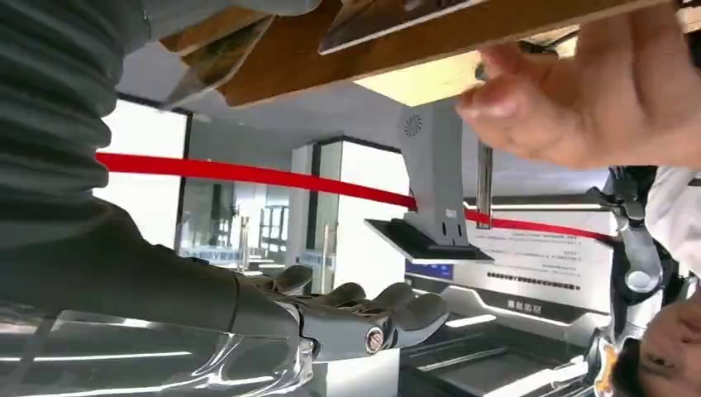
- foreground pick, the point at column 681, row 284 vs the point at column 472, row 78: the point at column 472, row 78
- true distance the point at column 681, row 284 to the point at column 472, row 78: 1.67 meters
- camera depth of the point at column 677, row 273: 1.47 meters
